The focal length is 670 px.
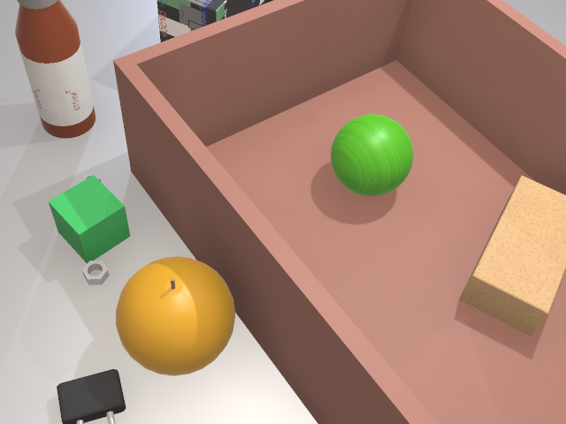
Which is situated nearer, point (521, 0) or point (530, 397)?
point (530, 397)

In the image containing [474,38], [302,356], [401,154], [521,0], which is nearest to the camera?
[302,356]

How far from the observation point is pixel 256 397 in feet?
1.49

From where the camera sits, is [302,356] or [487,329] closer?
[302,356]

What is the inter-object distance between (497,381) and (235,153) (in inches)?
10.94

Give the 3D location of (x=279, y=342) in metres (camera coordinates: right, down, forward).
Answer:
(-0.003, 0.085, 0.440)

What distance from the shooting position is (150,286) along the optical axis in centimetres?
42.0

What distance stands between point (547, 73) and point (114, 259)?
36.6 centimetres

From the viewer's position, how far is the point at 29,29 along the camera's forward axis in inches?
19.51

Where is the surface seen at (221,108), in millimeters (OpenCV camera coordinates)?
(-51, -86, 558)

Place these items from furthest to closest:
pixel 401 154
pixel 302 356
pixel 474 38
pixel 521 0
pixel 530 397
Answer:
pixel 521 0, pixel 474 38, pixel 401 154, pixel 530 397, pixel 302 356

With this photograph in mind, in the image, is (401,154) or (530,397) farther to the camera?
(401,154)

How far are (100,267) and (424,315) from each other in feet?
0.80

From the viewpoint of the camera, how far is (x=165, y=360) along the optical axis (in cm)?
41.7

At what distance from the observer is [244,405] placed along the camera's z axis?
45.1 cm

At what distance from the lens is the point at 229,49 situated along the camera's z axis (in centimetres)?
51.5

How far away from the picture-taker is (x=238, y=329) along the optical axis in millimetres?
484

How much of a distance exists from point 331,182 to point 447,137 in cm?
12.5

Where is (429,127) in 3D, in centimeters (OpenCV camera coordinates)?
(13.4, -7.8, 61.8)

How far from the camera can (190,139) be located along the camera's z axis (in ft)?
1.41

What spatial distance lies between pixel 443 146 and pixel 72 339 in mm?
354

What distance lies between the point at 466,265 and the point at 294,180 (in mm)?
156

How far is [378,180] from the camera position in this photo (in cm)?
52.2
